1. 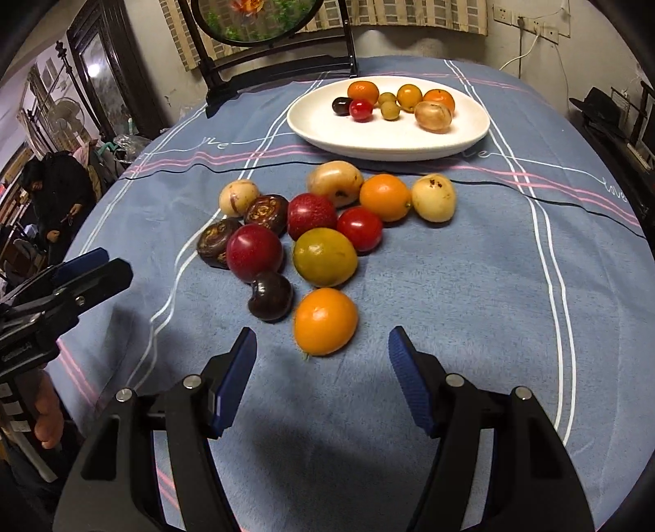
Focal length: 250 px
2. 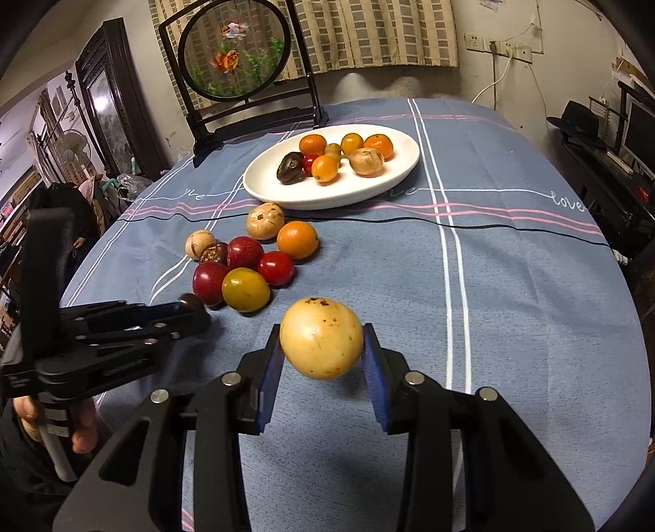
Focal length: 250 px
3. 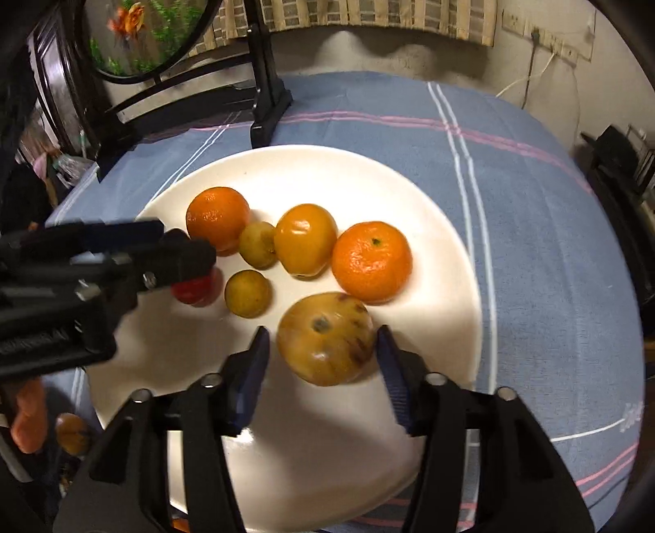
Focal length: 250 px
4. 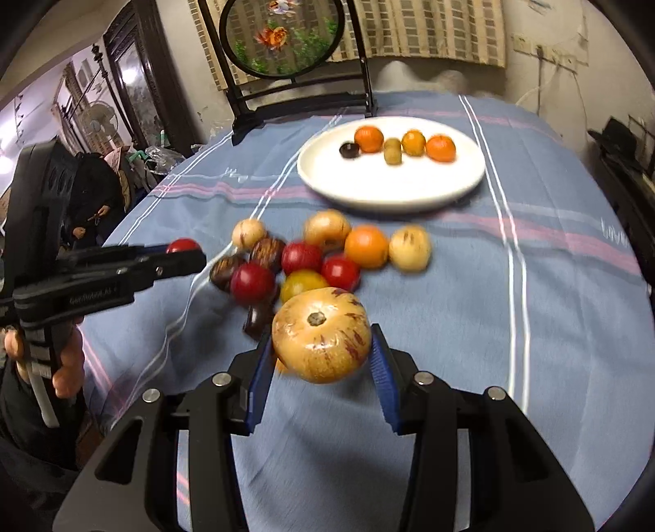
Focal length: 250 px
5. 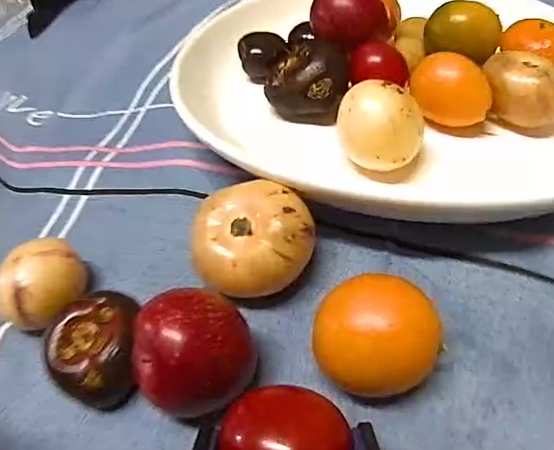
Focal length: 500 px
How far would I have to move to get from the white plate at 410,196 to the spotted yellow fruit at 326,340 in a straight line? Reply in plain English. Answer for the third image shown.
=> Straight line: 10.6 centimetres.
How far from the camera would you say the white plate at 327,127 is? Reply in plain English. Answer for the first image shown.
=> Looks like 29.0 centimetres.
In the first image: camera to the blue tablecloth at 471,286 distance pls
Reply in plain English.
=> Depth: 14.8 centimetres.
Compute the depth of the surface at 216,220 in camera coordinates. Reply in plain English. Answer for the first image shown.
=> About 24.0 centimetres.
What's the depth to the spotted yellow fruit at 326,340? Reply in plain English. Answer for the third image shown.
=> Its depth is about 10.0 centimetres.
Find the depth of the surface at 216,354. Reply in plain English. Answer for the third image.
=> Depth: 13.6 centimetres.
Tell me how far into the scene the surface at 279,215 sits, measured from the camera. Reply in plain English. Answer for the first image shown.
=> The depth is 19.9 centimetres.
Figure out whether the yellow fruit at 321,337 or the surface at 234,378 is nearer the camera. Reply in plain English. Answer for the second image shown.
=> The nearer one is the surface at 234,378.
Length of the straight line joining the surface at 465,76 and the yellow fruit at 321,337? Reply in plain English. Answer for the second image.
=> Somewhere around 124.4 centimetres.
